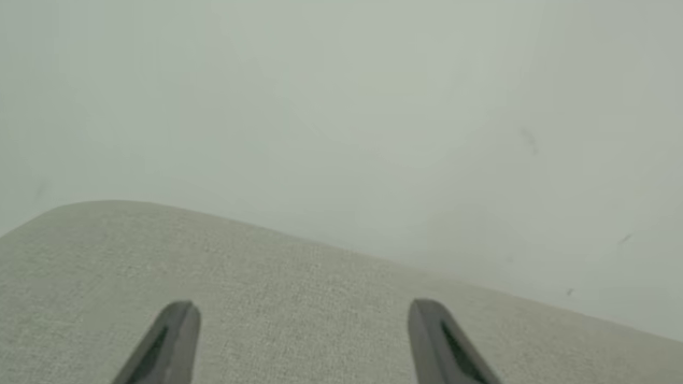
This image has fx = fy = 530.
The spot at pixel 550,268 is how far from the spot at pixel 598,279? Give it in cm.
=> The distance is about 6.5 centimetres.
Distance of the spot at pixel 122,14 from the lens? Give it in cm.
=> Close to 63.6 centimetres.
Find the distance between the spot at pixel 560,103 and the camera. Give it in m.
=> 0.645 metres, roughly.
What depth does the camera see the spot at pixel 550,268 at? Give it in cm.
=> It's 72.4 centimetres away.
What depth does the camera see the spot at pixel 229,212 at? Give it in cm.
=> 72.2 centimetres.
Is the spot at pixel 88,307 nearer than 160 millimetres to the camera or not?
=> no
